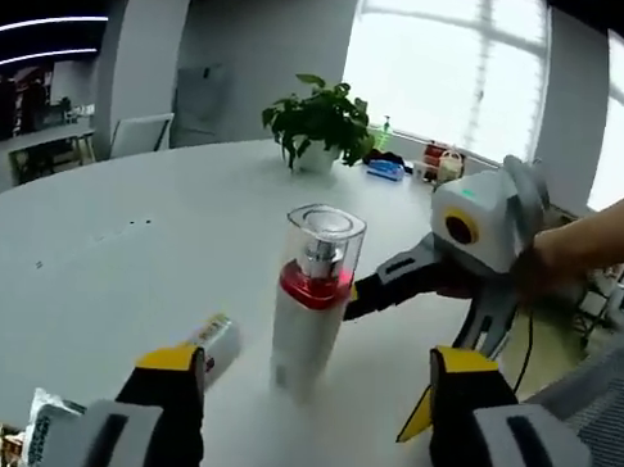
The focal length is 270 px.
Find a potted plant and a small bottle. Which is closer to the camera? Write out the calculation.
Potted plant: pixel (317, 127), depth: about 79.2 cm
Small bottle: pixel (326, 236), depth: about 14.0 cm
Comparison: 14.0 < 79.2
Closer to the camera: small bottle
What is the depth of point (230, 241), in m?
0.430
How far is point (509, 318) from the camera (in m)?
0.145
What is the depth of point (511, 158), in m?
0.150
